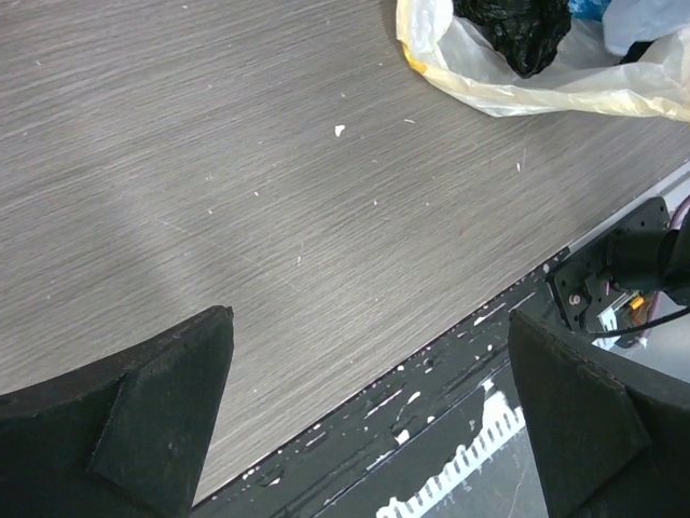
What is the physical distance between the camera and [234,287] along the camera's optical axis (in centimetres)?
33.4

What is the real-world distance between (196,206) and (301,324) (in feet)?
0.369

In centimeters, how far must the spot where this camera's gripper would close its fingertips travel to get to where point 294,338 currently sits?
21.2

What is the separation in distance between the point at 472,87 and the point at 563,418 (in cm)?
32.4

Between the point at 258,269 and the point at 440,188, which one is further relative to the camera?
the point at 440,188

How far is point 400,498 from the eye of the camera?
38.6 cm

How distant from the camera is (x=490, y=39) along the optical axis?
39.6 cm

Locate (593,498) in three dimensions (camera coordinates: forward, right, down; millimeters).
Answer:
(88, 49, 47)

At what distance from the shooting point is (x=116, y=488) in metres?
0.086

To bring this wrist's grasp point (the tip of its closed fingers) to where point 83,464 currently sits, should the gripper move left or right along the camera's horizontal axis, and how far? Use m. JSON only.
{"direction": "left", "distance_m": 0.050}

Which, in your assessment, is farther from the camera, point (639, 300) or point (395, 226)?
point (639, 300)

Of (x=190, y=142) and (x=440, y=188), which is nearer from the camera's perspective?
(x=190, y=142)

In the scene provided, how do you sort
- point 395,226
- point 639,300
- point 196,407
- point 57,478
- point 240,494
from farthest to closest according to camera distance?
point 639,300 → point 395,226 → point 240,494 → point 196,407 → point 57,478

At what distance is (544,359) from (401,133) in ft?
0.992

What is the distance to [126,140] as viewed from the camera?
0.307 m

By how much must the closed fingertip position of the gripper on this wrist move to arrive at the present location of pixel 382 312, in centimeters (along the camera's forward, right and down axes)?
(23.2, 2.3, 2.5)

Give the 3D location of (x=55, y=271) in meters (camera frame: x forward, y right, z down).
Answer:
(0.293, -0.175, 0.008)

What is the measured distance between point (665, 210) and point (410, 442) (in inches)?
15.91

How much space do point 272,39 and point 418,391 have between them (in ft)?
0.987

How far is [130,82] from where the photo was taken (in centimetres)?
30.8

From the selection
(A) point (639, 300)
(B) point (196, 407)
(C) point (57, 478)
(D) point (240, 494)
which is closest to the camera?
(C) point (57, 478)

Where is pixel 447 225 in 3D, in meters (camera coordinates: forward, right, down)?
(0.405, 0.091, -0.030)

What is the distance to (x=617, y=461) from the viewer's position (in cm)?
7.9

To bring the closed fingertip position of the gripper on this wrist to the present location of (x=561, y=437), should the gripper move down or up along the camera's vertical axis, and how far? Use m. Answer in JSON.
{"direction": "down", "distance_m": 0.022}

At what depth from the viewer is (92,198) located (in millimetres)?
300

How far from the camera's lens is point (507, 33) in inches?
15.02

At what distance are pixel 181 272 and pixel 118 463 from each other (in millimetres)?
246
